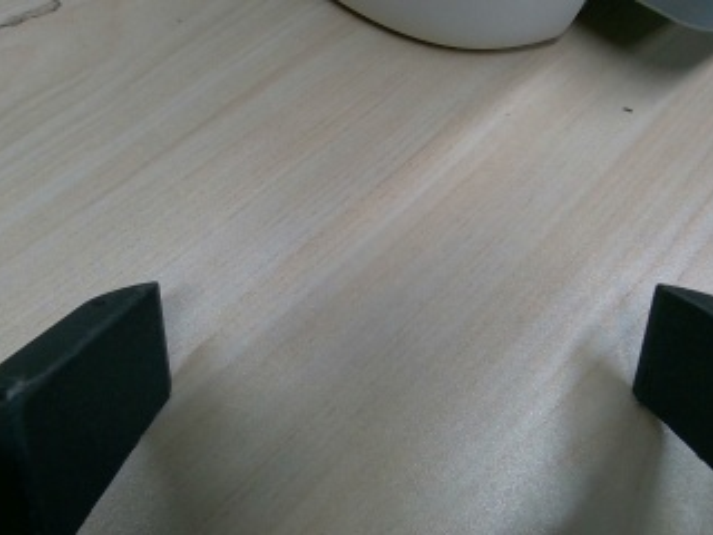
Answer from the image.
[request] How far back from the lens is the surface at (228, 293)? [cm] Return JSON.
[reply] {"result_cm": 10.6}
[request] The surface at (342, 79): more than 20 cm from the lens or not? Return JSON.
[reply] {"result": false}
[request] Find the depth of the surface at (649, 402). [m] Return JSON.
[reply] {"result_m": 0.092}
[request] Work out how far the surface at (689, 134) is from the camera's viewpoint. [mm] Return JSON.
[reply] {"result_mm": 127}
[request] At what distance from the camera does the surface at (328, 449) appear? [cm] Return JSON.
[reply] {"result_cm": 9.2}
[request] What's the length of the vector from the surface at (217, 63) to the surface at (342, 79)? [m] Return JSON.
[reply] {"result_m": 0.036}
